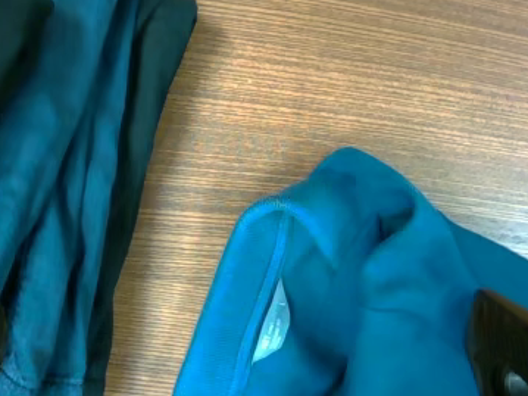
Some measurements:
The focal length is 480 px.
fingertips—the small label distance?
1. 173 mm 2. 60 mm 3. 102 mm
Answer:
1.
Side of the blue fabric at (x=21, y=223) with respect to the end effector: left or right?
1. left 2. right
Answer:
1.
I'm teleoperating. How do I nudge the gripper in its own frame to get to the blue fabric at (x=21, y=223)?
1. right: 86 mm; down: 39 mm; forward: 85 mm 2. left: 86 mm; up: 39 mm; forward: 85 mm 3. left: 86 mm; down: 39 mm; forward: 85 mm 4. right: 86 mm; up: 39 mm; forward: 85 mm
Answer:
3.
